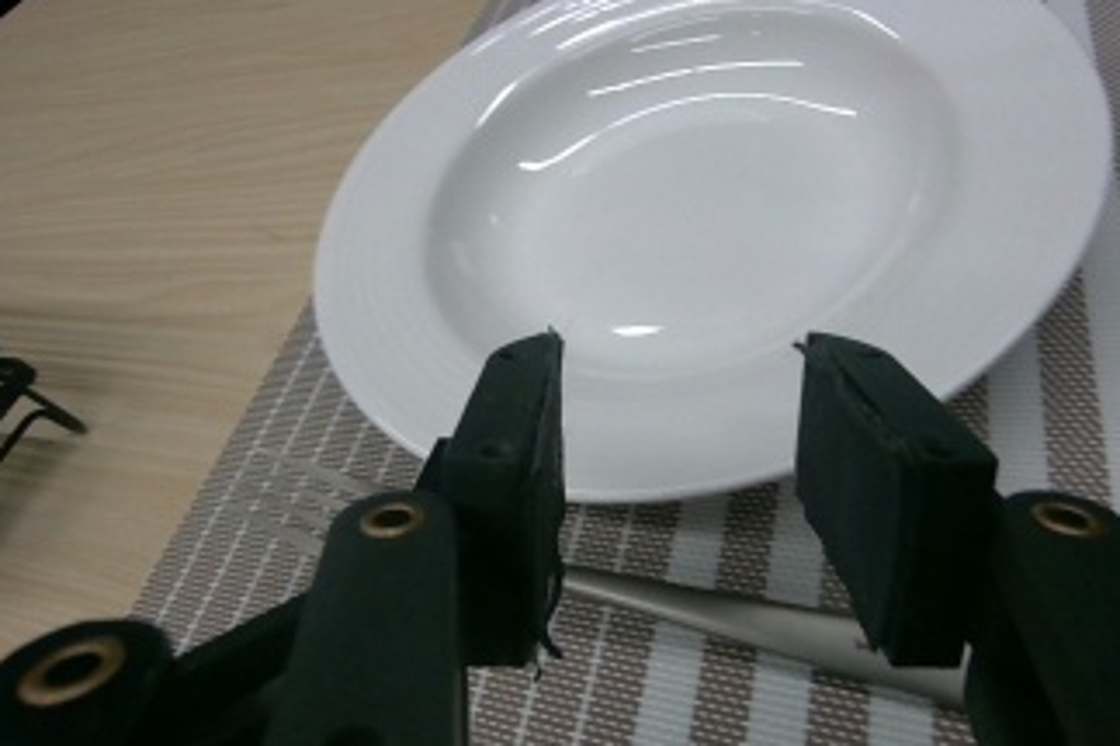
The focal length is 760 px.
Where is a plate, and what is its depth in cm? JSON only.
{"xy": [768, 143], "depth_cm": 23.8}
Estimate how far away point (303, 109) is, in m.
0.36
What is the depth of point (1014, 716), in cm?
6.5
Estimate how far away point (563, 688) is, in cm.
16.3
